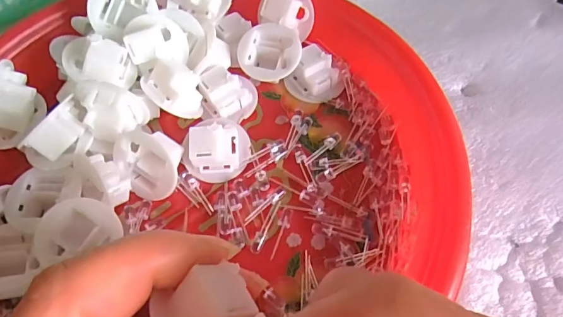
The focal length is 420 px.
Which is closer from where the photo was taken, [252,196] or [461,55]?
[252,196]

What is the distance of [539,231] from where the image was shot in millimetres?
187

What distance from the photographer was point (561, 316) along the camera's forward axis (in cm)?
16.9

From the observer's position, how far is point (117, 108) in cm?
18.0

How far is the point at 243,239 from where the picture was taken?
0.184 m

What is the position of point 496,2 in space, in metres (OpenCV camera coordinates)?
(0.131, -0.095, 0.254)

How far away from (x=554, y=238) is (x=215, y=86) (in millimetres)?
172

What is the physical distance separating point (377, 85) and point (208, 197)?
10.4 centimetres

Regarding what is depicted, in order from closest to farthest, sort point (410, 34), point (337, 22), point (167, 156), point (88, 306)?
point (88, 306) → point (167, 156) → point (337, 22) → point (410, 34)

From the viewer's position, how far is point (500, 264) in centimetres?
18.2

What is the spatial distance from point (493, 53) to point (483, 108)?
0.039 metres

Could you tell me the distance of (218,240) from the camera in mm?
115

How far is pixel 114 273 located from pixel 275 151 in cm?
12.0

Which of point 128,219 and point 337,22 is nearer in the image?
point 128,219

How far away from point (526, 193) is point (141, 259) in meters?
0.176

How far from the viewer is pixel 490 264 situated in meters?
0.182

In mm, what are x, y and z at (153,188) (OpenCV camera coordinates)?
(-59, 14, 192)

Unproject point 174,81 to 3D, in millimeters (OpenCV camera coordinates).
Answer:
(-51, -37, 199)

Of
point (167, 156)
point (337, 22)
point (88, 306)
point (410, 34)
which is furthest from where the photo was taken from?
point (410, 34)

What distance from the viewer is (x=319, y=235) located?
0.605 feet

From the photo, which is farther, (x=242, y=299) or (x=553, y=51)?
(x=553, y=51)

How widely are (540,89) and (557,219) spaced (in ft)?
0.242

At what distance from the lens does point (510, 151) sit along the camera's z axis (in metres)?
0.205
